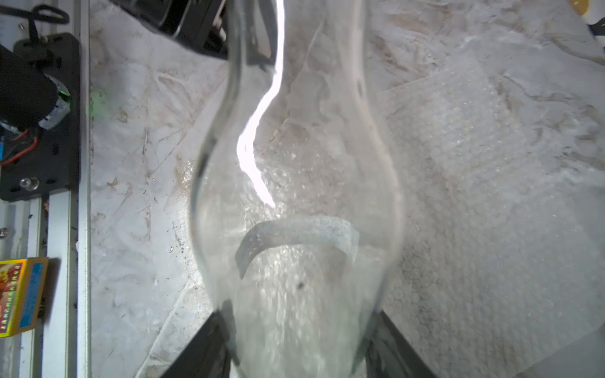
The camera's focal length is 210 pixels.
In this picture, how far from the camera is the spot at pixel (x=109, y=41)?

About 28.3 centimetres.

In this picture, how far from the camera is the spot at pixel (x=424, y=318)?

About 21.1 centimetres.

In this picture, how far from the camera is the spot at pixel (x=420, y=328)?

About 21.0 centimetres.

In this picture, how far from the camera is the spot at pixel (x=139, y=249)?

About 21.9 centimetres.

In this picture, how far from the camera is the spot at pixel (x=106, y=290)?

About 20.9 centimetres.

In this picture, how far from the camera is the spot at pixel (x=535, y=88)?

About 28.6 centimetres.

